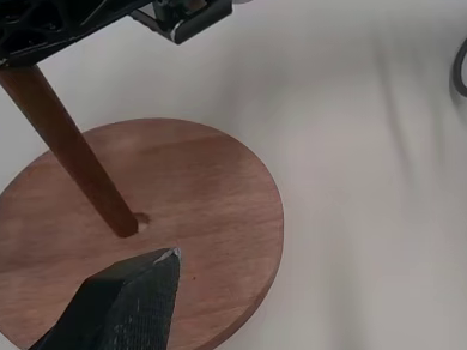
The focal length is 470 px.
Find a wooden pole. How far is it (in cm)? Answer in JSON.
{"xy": [24, 84], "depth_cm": 12.3}
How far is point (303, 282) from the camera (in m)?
0.227
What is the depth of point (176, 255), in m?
0.103
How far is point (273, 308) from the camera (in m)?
0.219
